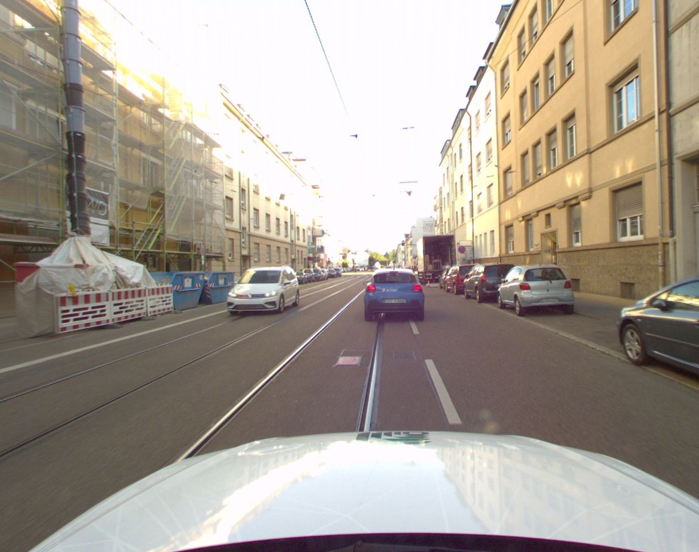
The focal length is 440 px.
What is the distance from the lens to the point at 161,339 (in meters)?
10.5

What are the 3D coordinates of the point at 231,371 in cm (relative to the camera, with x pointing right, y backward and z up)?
(-172, -683, -139)

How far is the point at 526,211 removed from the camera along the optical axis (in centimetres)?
2277

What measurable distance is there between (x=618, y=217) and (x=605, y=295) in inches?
107

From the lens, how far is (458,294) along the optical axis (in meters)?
23.2

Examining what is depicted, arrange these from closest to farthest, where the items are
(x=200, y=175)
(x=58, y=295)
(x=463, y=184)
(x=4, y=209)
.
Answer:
(x=58, y=295) < (x=4, y=209) < (x=200, y=175) < (x=463, y=184)

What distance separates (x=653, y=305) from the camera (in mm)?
5881

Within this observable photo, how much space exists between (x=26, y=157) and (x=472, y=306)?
15.7 m

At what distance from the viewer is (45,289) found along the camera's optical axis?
12658 mm

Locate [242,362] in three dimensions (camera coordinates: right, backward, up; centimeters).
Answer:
(-170, -743, -137)

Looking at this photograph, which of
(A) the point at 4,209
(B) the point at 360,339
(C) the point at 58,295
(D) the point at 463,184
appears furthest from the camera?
(D) the point at 463,184

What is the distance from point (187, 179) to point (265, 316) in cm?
1307

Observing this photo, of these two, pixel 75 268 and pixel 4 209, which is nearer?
pixel 75 268

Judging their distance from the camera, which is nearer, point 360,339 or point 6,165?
point 360,339

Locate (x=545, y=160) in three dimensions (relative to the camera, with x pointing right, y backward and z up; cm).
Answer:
(915, -1989, 531)

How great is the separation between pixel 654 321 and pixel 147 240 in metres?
21.4

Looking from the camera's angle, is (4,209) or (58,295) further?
(4,209)

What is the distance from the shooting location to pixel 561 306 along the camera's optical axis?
13.0 metres

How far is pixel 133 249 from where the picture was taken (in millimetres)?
19303

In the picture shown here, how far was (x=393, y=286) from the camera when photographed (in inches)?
469

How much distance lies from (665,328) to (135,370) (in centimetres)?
770

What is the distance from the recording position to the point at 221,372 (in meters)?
6.84

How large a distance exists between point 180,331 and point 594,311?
11296mm
